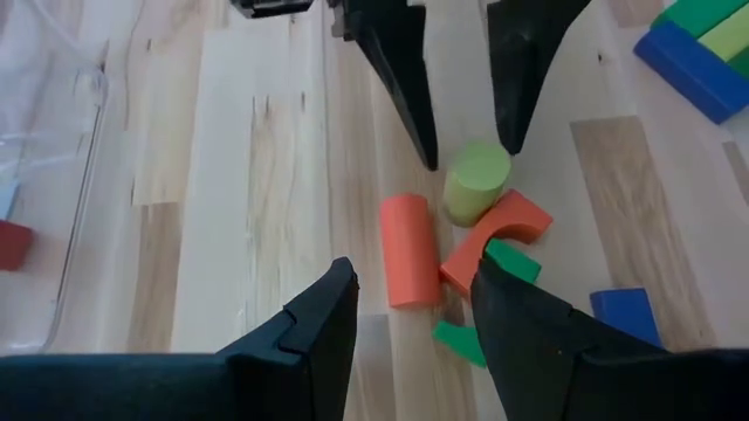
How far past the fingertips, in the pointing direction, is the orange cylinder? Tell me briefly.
Still 97 millimetres.
